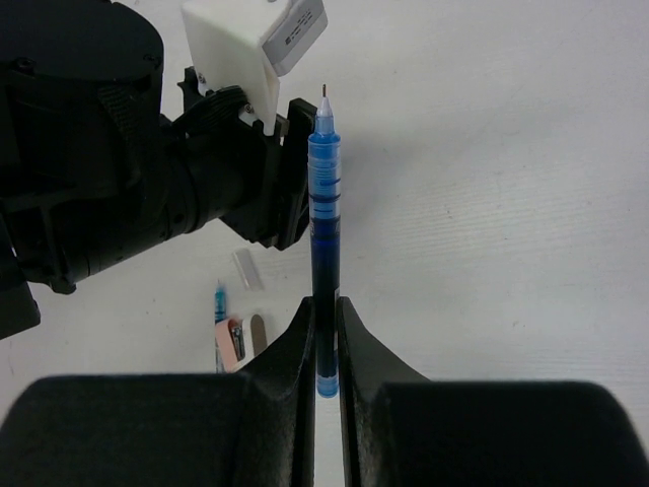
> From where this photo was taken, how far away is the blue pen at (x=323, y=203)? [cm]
11.8cm
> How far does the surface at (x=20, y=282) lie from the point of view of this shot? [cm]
14.9cm
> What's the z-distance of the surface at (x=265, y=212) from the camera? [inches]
9.9in
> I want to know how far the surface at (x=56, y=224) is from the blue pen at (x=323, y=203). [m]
0.118m
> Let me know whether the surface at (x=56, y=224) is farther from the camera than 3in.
yes
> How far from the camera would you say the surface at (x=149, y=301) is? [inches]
16.6in
